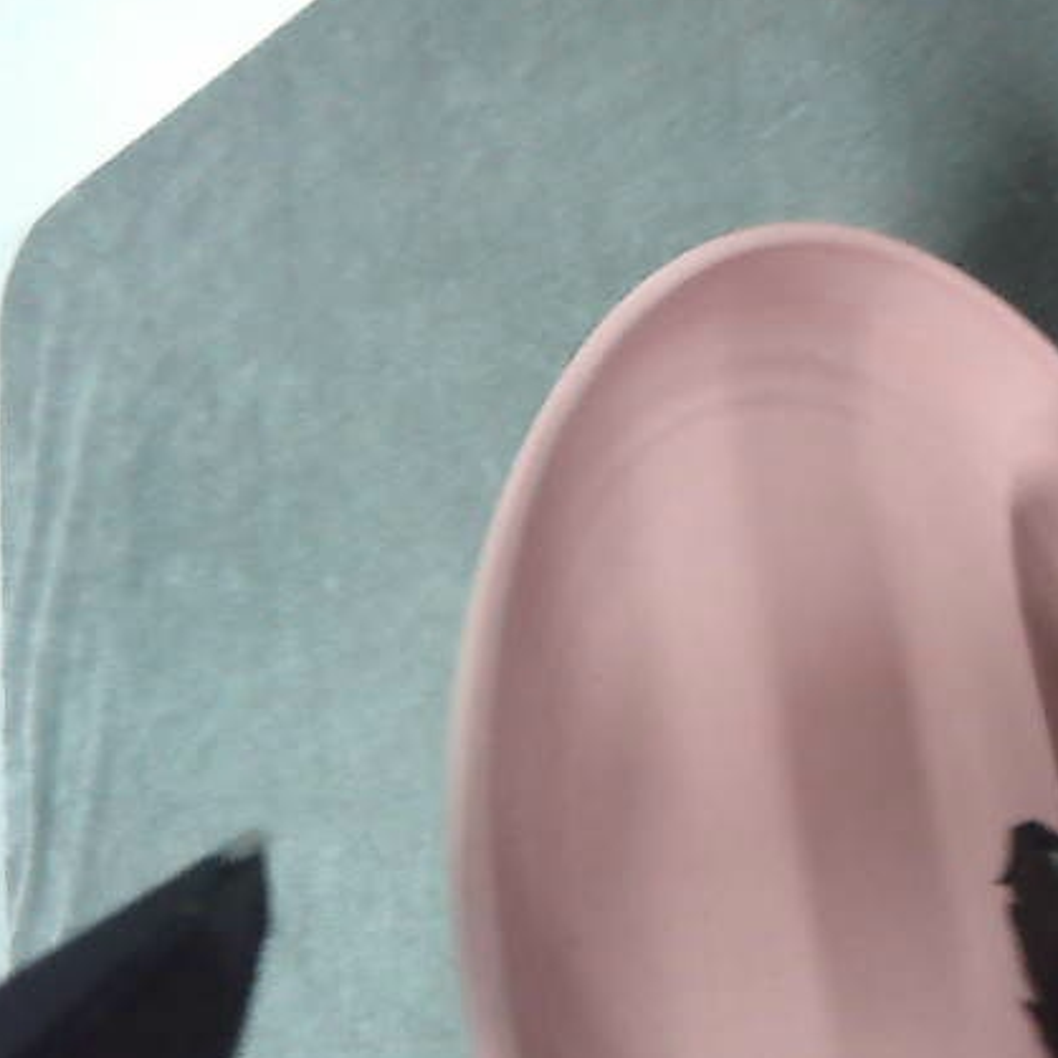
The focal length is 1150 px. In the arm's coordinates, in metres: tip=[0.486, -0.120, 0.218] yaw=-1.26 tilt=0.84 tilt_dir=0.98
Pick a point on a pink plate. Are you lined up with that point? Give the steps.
Pink plate: pixel (826, 742)
Where the gripper would land if lowered straight down: (985, 879)
Offset right in the image ≈ -0.016 m
Offset up in the image ≈ 0.023 m
Image right, in the arm's axes = (cos(yaw), sin(yaw)) = (cos(-1.26), sin(-1.26)) = (0.306, -0.952)
Image up, in the arm's axes = (-sin(yaw), cos(yaw)) = (0.952, 0.306)
Move = offset right × image right + offset up × image up = -0.016 × (0.306, -0.952) + 0.023 × (0.952, 0.306) = (0.017, 0.022) m
New position = tip + move = (0.486, -0.120) + (0.017, 0.022) = (0.503, -0.098) m
Distance to move = √(0.017² + 0.022²) = 0.028 m
Lined up (within 0.02 m)? 0.028 ≥ 0.02, so no
